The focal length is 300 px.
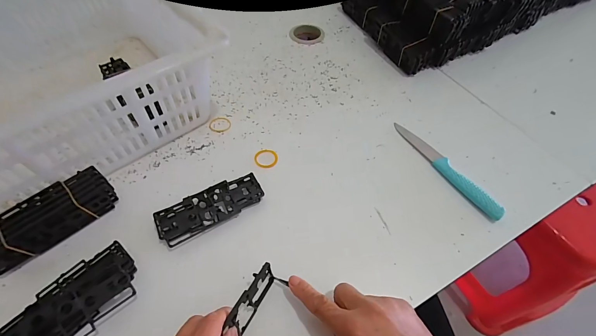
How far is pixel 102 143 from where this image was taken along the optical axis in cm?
35.3

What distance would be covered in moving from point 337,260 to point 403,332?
111mm

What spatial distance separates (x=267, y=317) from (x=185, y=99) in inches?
11.03

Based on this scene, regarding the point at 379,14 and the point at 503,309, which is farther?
the point at 503,309

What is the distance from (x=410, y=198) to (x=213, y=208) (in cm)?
24.6

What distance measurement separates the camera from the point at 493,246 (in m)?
0.341

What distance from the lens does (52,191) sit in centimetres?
33.4

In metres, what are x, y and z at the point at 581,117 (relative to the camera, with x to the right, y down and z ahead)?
(0.440, -0.078, 0.461)

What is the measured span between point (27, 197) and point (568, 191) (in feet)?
2.150

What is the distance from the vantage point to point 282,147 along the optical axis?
1.403ft

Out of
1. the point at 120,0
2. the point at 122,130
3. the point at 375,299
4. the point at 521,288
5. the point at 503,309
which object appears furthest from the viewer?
the point at 503,309

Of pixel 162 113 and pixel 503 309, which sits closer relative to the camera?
pixel 162 113

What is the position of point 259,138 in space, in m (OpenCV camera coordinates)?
(-0.056, -0.043, 0.437)

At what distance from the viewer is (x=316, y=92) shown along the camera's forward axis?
49.9 cm

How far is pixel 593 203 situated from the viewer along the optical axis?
2.372 feet

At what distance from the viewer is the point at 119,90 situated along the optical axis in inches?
12.45

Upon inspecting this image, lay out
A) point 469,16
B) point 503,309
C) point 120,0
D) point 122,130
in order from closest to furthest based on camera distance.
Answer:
point 122,130 → point 469,16 → point 120,0 → point 503,309

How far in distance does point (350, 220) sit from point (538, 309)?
827mm

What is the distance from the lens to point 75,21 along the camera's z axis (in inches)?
21.02

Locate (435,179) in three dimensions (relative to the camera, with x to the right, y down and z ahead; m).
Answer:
(0.181, 0.016, 0.392)

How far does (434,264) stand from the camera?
13.04 inches

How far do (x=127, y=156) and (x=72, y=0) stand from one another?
34.9cm

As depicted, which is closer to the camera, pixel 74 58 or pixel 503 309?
pixel 74 58
